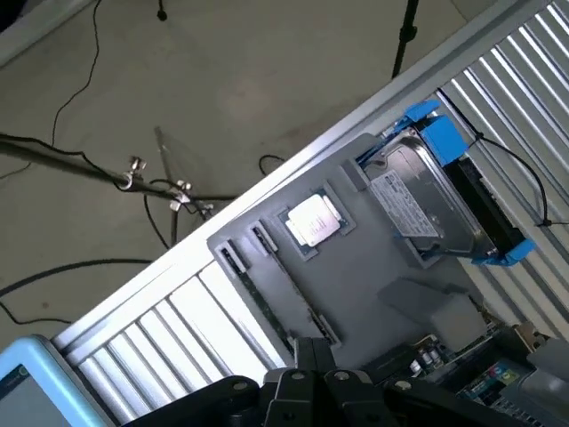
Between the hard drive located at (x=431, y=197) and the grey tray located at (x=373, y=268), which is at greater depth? I'd go with the grey tray.
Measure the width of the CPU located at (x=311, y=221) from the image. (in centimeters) Looks like 5.1 cm.
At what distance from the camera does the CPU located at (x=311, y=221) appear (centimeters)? Estimated at 34.6 cm.
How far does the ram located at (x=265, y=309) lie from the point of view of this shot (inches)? Around 13.5 in.
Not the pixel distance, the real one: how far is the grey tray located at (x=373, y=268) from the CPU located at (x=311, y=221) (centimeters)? My estimate is 8.2 cm.
